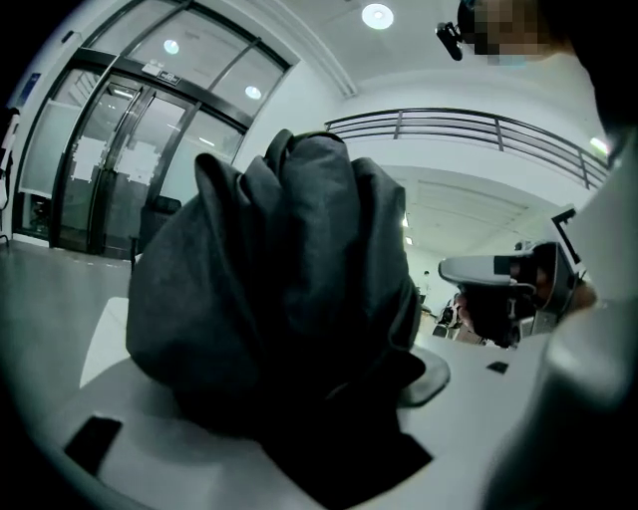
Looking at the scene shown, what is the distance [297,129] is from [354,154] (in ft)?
4.216

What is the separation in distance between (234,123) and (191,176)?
1.091 m

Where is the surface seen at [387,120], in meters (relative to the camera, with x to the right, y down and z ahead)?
(1.142, -2.213, 1.858)

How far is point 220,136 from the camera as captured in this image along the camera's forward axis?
173.2 centimetres

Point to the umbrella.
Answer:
[279, 290]

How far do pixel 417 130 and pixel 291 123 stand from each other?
208.9 cm

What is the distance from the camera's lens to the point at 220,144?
5.866 ft

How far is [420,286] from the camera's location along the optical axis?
5.152 metres

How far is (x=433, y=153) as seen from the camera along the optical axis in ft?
4.335

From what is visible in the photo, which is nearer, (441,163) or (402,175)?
(441,163)

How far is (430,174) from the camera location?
1.463 metres

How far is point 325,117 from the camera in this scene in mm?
2607

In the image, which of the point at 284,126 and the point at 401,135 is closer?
the point at 401,135

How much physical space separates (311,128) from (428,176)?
7.791ft

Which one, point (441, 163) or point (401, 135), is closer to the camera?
point (441, 163)

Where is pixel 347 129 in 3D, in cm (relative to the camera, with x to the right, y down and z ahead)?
(55.5, -234.7, 234.2)

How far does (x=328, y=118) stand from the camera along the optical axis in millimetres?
2671

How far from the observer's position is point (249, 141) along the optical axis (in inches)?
73.11
